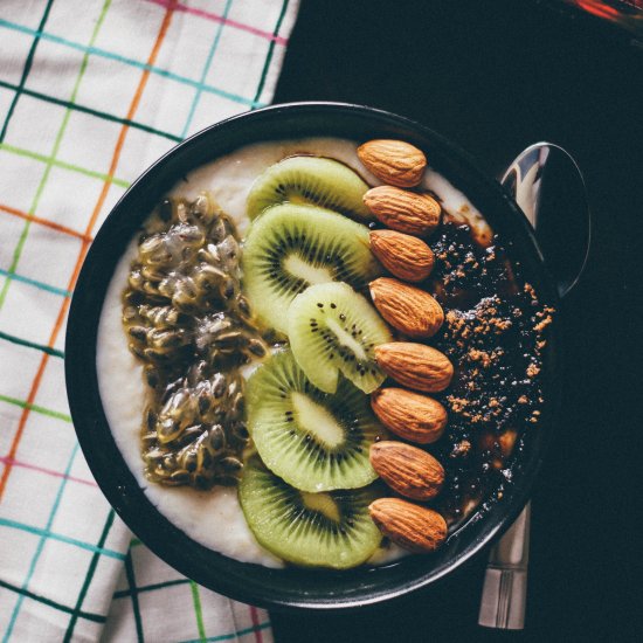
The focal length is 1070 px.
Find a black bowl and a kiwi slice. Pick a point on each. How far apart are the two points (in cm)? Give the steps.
Black bowl: at (122, 475), depth ≈ 33.0 cm
Kiwi slice: at (308, 520), depth ≈ 33.3 cm
Offset across the image ≈ 5.9 cm
Depth offset = 33.3 - 33.0 = 0.3 cm
Distance = sqrt(offset across the image^2 + depth offset^2) = sqrt(5.9^2 + 0.3^2) = 5.9 cm
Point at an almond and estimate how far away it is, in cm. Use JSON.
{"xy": [415, 365], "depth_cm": 31.9}
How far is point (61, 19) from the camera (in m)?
0.35
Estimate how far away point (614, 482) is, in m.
0.37
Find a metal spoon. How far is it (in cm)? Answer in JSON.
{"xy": [566, 262], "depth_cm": 35.8}
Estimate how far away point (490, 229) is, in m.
0.33
